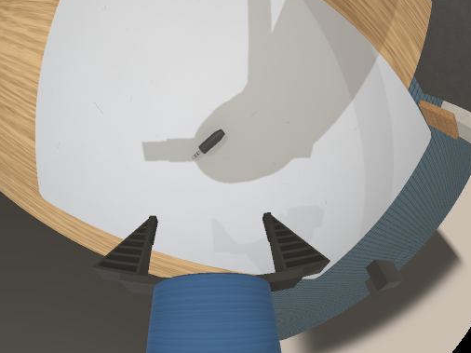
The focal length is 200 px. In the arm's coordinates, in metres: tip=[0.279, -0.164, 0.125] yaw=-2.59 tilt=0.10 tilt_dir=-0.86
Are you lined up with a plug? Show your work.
Plug: at (209, 142)
Spot straight below the gripper: (209, 166)
Error right in the image ≈ 0.001 m
Error up in the image ≈ 0.034 m
Image right, in the arm's axes = (cos(yaw), sin(yaw)) = (cos(-2.59), sin(-2.59)) = (-0.852, -0.524)
Image up, in the arm's axes = (-sin(yaw), cos(yaw)) = (0.524, -0.852)
Move = error right · image right + error up · image up = 0.001 · (-0.852, -0.524) + 0.034 · (0.524, -0.852) = (0.017, -0.029) m
Target = tip + move = (0.279, -0.164) + (0.017, -0.029) = (0.296, -0.193) m
Distance to move = √(0.017² + (-0.029)²) = 0.034 m
Lined up (within 0.02 m)? 0.034 ≥ 0.02, so no
